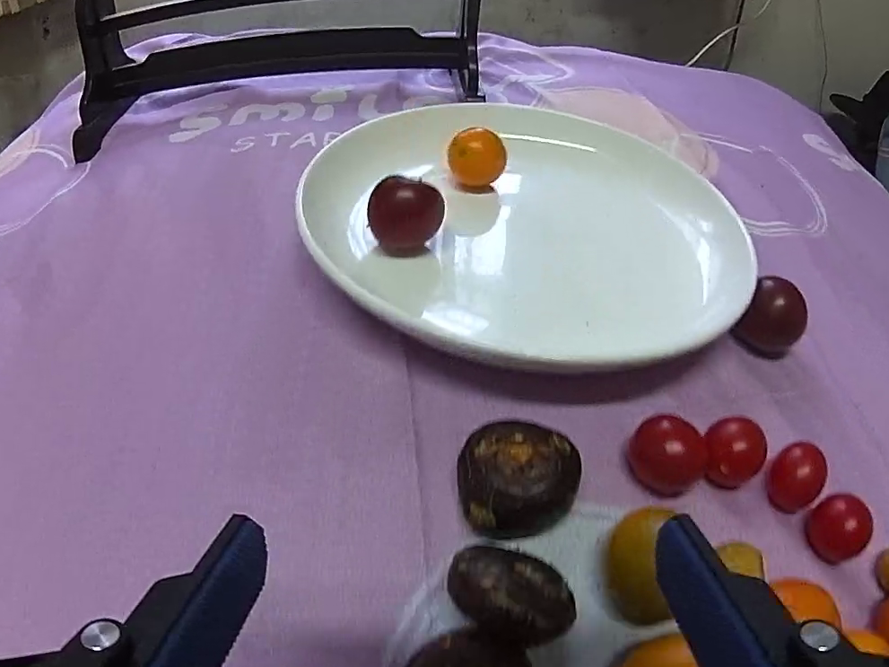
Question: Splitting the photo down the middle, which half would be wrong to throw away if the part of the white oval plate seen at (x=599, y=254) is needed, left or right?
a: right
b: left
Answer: a

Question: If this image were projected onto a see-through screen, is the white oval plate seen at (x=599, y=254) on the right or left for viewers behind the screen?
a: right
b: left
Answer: b

